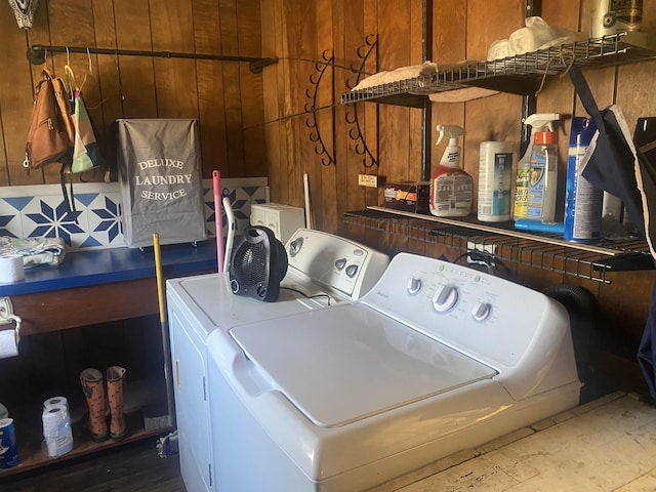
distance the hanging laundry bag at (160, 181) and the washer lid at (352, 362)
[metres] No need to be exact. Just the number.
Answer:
1.7
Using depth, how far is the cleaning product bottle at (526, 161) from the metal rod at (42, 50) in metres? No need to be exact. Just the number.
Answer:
2.1
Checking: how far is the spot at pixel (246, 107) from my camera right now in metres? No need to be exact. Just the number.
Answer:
3.5
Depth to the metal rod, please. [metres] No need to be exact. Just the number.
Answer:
3.0
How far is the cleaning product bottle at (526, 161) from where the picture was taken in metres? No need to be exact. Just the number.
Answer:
1.8
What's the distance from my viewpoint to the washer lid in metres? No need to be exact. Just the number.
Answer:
1.7
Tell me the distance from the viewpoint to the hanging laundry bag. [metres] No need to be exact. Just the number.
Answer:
3.1
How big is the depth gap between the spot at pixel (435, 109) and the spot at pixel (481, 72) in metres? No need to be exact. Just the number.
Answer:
0.5
